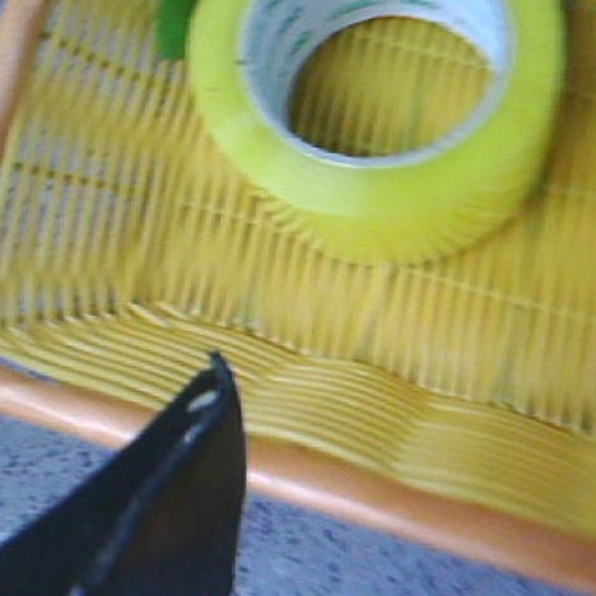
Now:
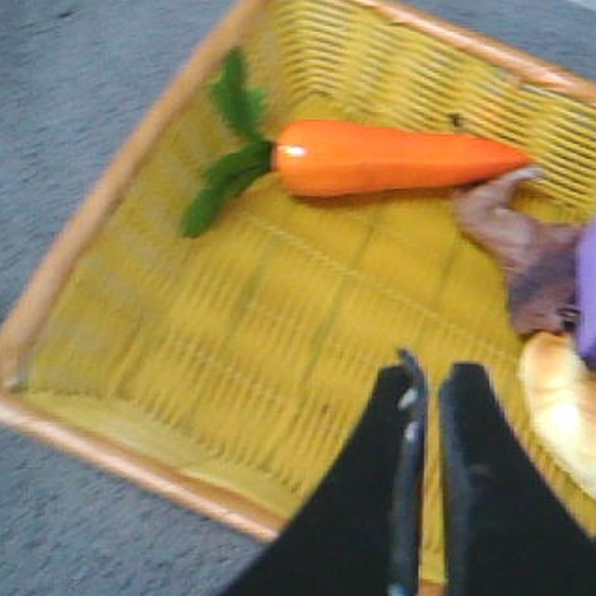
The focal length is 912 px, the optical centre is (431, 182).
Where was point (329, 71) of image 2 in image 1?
out of view
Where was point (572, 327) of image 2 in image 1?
out of view
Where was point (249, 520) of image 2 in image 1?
[309, 483]
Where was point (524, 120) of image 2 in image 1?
out of view
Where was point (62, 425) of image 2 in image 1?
[21, 386]
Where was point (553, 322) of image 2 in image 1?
out of view
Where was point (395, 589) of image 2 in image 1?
on the gripper
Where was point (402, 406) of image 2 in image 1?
on the gripper
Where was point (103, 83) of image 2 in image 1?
out of view
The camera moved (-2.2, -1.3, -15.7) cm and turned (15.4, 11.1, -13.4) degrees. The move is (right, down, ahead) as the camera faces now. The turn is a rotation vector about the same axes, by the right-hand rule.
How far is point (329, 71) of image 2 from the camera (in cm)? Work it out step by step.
In image 1: out of view, so can't triangulate
Estimated depth ~ 53.3 cm
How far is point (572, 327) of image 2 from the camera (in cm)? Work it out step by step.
In image 1: out of view, so can't triangulate
Estimated depth ~ 46.3 cm
